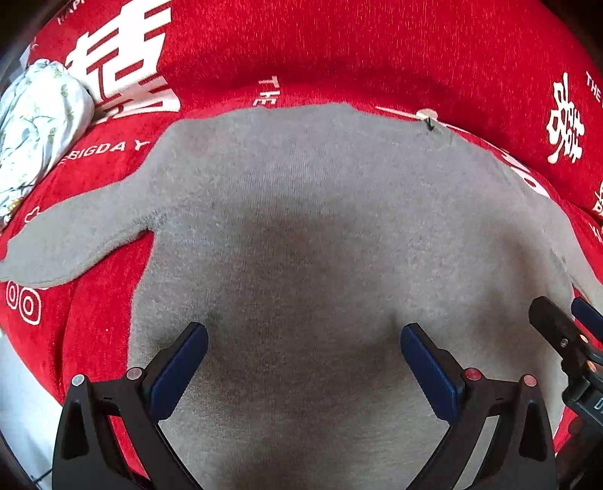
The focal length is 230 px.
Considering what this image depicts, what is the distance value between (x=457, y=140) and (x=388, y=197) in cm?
18.3

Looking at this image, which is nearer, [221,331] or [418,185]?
[221,331]

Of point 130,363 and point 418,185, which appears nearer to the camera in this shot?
point 130,363

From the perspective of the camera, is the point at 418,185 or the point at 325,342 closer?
the point at 325,342

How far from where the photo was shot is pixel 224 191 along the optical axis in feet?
0.541

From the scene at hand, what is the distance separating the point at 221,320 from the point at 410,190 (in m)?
0.172

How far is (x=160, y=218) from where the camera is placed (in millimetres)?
145

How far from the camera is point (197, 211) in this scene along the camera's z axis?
5.99 inches

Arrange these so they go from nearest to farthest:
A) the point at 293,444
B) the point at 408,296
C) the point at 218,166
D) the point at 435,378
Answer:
the point at 435,378, the point at 293,444, the point at 408,296, the point at 218,166

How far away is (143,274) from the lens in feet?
0.416

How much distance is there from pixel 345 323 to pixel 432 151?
0.702 ft

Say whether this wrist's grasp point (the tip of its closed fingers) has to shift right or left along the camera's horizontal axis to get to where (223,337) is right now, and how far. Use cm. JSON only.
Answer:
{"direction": "left", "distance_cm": 4.4}

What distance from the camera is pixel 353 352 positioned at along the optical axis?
11.7 centimetres

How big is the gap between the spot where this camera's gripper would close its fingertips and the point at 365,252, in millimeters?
57

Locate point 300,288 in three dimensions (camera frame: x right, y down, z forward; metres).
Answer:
(-0.002, 0.018, 0.132)

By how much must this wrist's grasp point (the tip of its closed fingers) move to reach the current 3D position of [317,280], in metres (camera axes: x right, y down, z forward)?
(0.008, -0.021, 0.004)

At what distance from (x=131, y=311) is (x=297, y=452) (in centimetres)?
13.3

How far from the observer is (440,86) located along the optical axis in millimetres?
217

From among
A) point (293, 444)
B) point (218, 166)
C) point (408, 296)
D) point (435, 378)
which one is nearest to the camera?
point (435, 378)

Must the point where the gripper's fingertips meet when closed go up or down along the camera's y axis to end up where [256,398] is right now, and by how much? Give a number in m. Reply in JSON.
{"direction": "down", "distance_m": 0.041}

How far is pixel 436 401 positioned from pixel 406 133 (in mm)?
271

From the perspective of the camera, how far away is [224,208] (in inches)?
6.14

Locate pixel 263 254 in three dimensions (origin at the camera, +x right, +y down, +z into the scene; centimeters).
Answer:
(-2.4, -0.2, 14.1)

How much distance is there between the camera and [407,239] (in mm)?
151

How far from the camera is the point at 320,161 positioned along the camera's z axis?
18.7 centimetres

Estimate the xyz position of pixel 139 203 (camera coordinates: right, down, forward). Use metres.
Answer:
(-0.140, -0.046, 0.159)

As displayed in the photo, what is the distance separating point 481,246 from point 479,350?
0.281 ft
